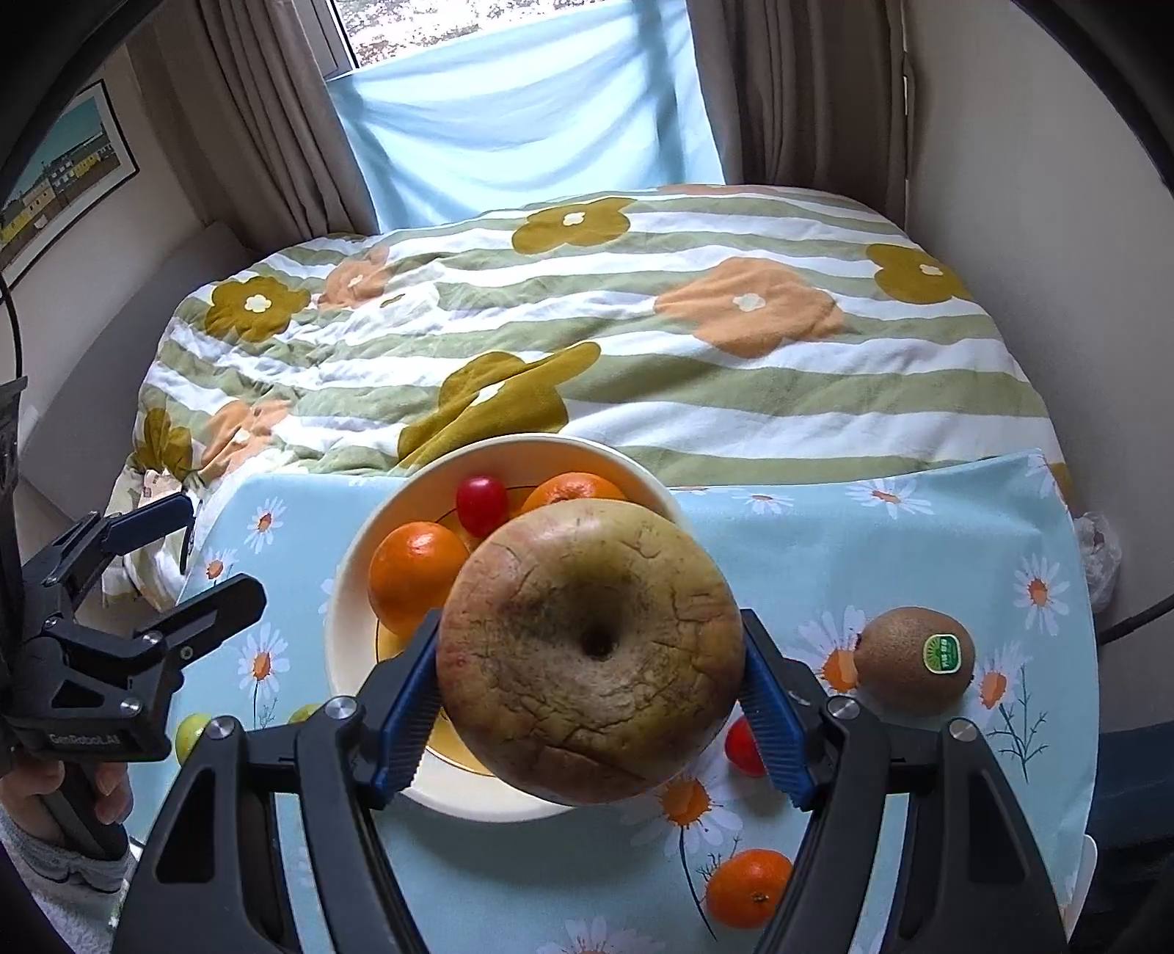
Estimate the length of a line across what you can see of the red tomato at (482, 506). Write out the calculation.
True size ≈ 3.0 cm
Opposite edges: (456, 506), (508, 506)
Apparent size = 508 - 456 = 52 px
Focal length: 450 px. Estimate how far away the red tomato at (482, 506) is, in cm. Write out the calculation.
Depth = focal length * true size / apparent size = 450 * 3.0 / 52 = 26.0 cm
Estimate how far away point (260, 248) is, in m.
1.075
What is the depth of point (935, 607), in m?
0.186
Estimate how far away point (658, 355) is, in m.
0.555
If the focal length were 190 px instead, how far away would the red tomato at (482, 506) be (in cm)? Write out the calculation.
Depth = focal length * true size / apparent size = 190 * 3.0 / 52 = 11.0 cm
